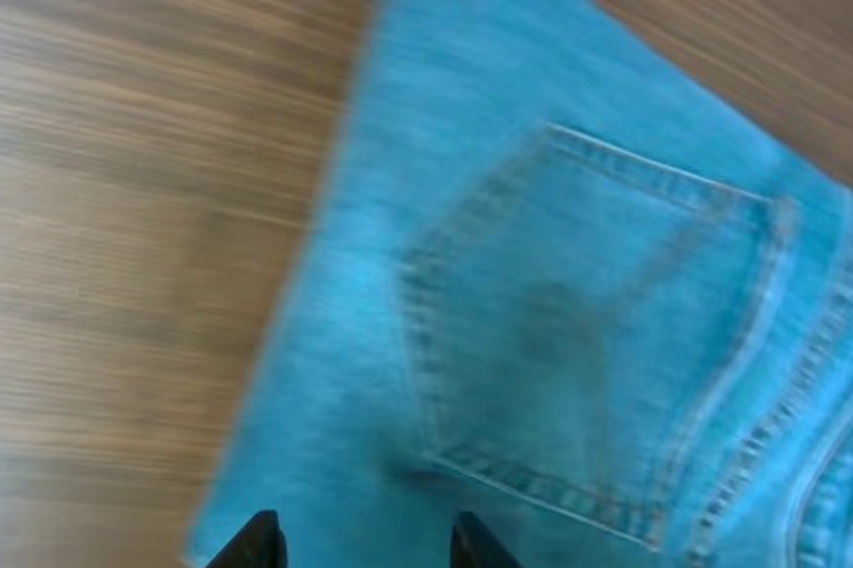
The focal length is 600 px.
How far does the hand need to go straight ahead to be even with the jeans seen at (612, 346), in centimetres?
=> ~17.4 cm
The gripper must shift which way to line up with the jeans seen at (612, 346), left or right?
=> right
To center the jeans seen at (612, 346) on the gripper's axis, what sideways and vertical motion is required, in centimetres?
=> 11.2 cm right, 5.6 cm down
